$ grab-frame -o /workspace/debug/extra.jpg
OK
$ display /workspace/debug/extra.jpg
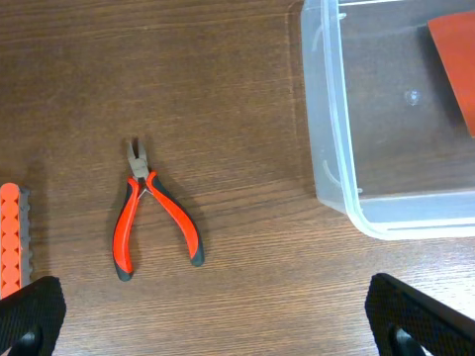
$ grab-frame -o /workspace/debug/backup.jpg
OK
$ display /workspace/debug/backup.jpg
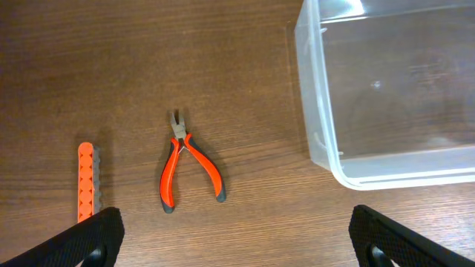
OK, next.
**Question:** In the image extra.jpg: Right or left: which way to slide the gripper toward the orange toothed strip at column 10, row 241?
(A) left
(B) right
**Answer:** A

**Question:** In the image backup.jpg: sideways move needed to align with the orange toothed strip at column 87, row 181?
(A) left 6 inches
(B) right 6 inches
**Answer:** A

